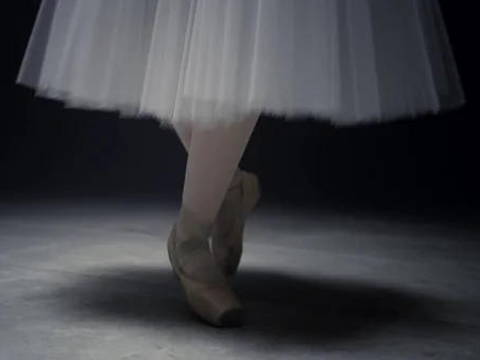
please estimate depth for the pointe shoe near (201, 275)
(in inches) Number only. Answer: 85
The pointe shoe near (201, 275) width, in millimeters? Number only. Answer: 70
